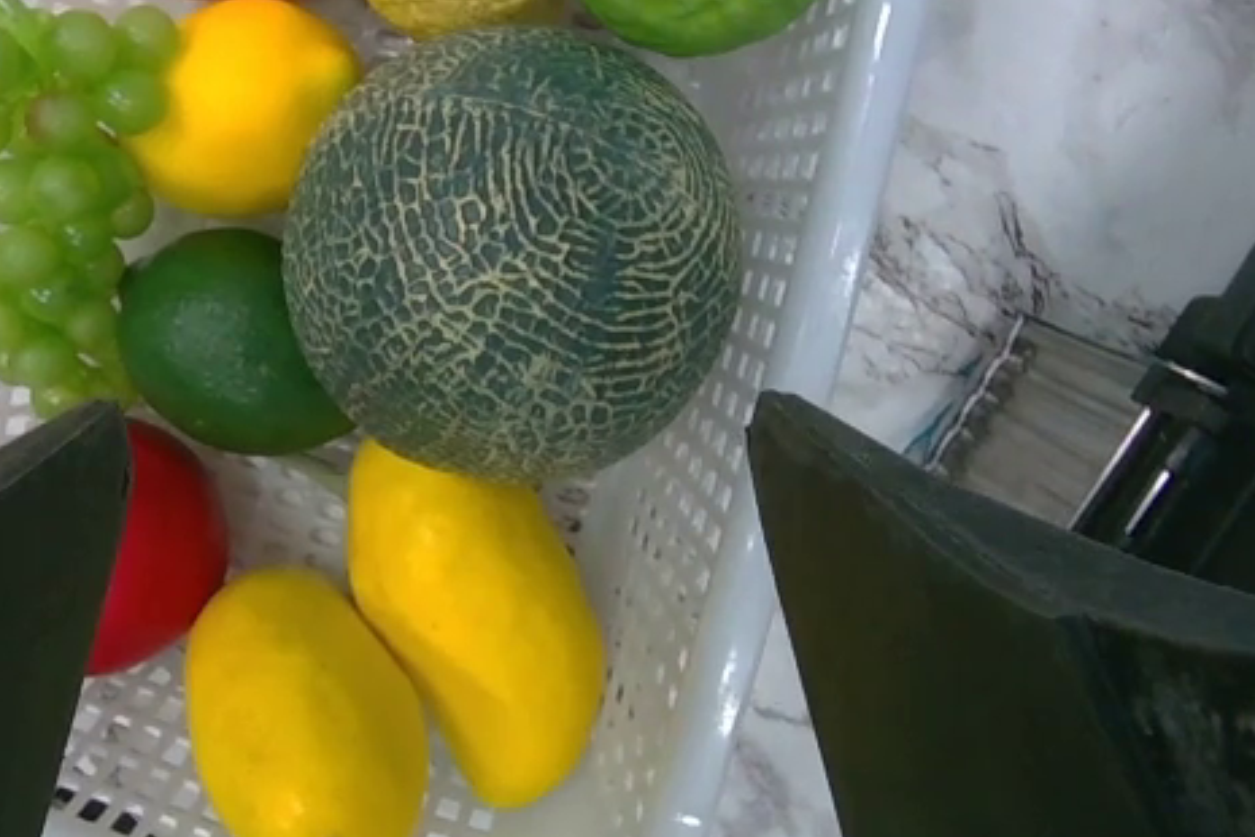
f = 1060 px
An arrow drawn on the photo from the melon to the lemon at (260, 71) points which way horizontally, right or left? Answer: left
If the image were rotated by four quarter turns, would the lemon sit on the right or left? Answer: left
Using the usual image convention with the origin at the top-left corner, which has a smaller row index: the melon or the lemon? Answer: the lemon
